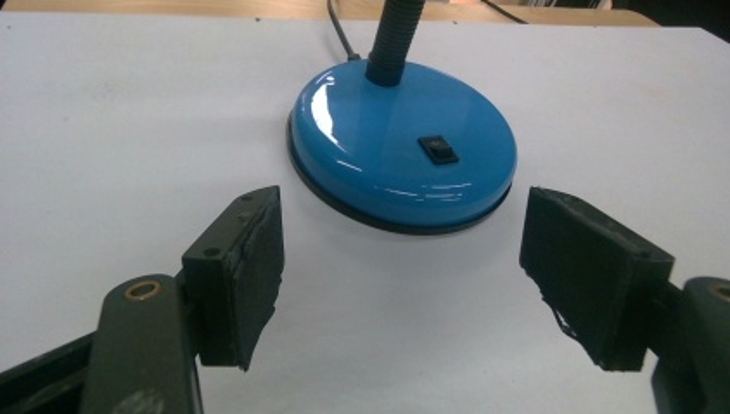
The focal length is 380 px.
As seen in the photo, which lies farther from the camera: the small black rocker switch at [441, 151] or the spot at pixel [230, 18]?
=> It's the spot at pixel [230, 18].
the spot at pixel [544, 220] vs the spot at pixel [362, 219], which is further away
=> the spot at pixel [362, 219]
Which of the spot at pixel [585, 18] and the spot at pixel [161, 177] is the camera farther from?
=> The spot at pixel [585, 18] is more distant.
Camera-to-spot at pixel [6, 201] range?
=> 16.9 cm, roughly.
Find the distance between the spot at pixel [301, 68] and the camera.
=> Maybe 28.6 cm.
